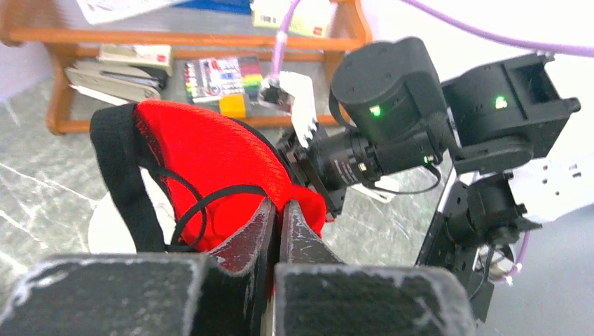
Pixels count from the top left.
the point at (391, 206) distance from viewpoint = 519 mm
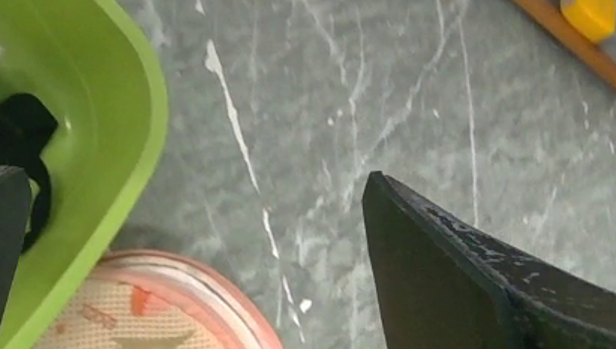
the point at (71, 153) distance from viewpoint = 342 mm
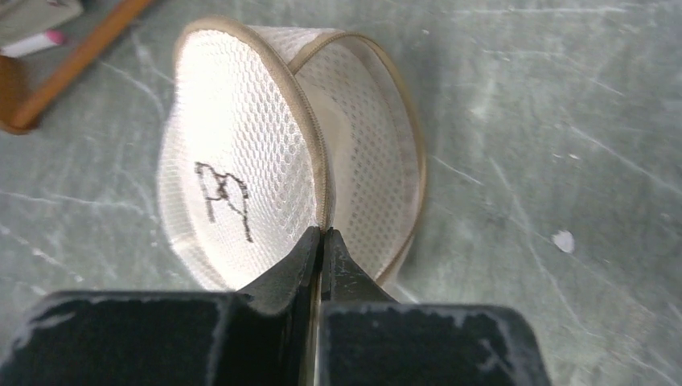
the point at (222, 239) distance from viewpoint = 209 mm
